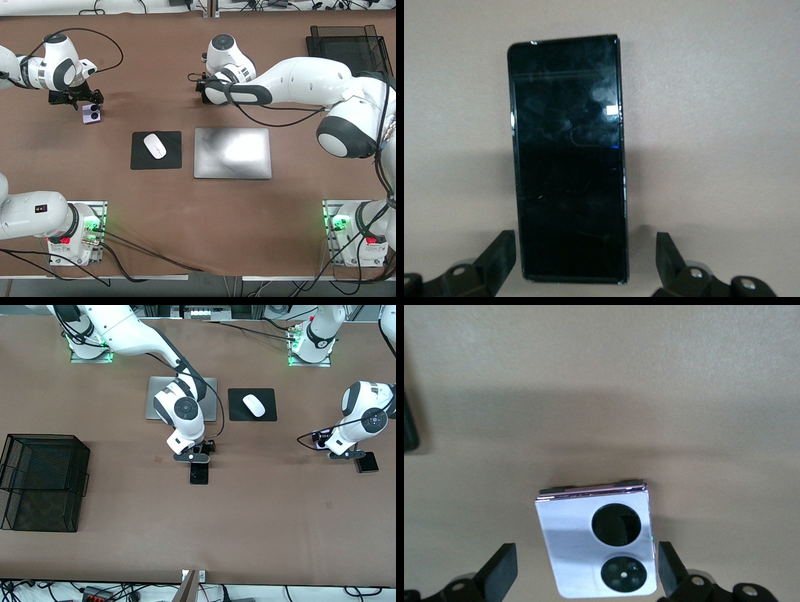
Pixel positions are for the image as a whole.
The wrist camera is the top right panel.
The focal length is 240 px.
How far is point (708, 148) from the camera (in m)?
0.157
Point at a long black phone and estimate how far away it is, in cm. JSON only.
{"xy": [569, 161], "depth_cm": 13.3}
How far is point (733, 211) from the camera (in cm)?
15.9
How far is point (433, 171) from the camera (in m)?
0.174
